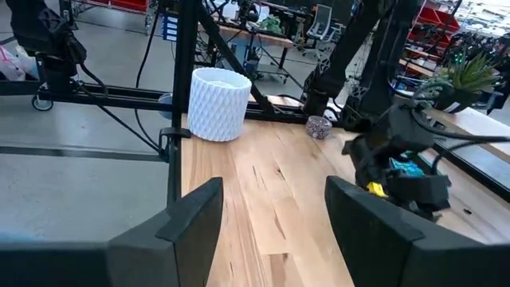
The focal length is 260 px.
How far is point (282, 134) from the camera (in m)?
0.628
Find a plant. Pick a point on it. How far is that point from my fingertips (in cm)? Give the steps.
Where the fingertips would meet: at (280, 187), depth ≈ 10.9 cm
Plant: at (468, 74), depth ≈ 53.5 cm
Ahead = object depth − fingertip depth = 53.5 − 10.9 = 42.6 cm
Right of the fingertips ≈ 43.4 cm
Down from the fingertips ≈ -16.0 cm
Distance = √(ahead² + right² + down²) = √(42.6² + 43.4² + (-16.0)²) = 62.9 cm
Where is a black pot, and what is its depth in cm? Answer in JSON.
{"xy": [452, 103], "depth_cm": 56.2}
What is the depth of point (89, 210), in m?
1.274
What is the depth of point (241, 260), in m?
0.316
